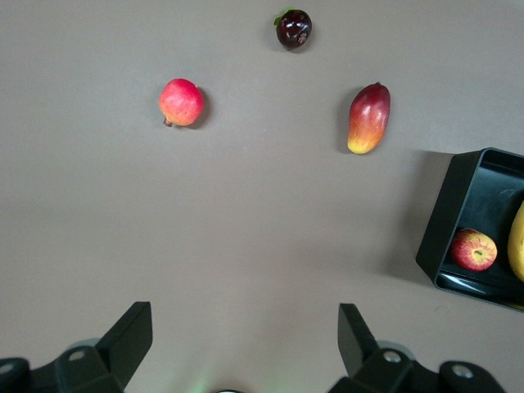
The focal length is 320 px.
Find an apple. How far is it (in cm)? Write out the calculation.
Location: (475, 249)
Edges: (466, 268), (481, 233)
Span in pixels = √((481 − 466)² + (268 − 233)²) = 38 px
Physical span ≈ 6.7 cm
Depth = focal length × physical span / span in pixels = 320 × 6.7 / 38 = 56.4 cm
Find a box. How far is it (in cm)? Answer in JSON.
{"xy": [454, 222], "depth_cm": 50.8}
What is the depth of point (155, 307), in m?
0.673
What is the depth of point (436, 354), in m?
0.649
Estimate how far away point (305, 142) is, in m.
0.601
